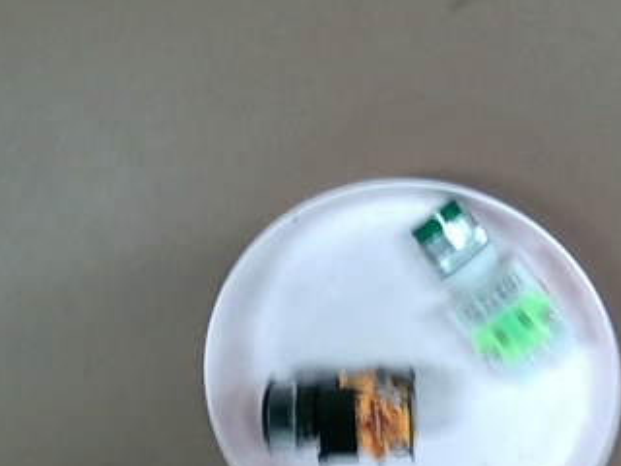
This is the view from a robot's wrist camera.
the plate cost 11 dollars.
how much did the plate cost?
it cost 11 dollars.

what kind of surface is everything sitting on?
it's all on a plain brownish-grey surface.

The point at (101, 296) further away than the point at (445, 241)? Reply YES or NO.
YES

Estimate depth: the point at (2, 133). Give it in millimeters.
~368 mm

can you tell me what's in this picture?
there's a pale plate holding two small bottle-like items, one dark with an orange patterned label and the other clear and white with a bright green label.

Check: the point at (72, 74) nearer than 570 mm to camera? Reply YES or NO.
YES

From this vantage point, how far off is the spot at (344, 418)? Give it in millimeters.
~324 mm

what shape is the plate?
the plate is round.

